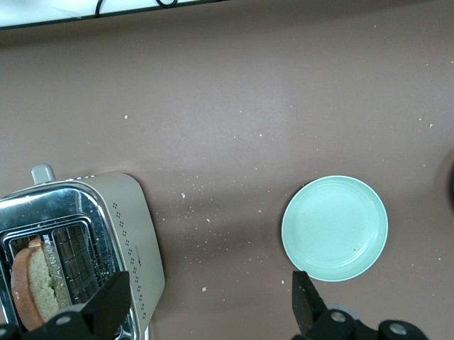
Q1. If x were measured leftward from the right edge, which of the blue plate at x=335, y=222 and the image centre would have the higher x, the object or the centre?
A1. the centre

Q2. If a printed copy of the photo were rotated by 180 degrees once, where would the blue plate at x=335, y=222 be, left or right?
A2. left

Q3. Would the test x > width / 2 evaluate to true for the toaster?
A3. no

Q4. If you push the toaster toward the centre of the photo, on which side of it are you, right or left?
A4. left

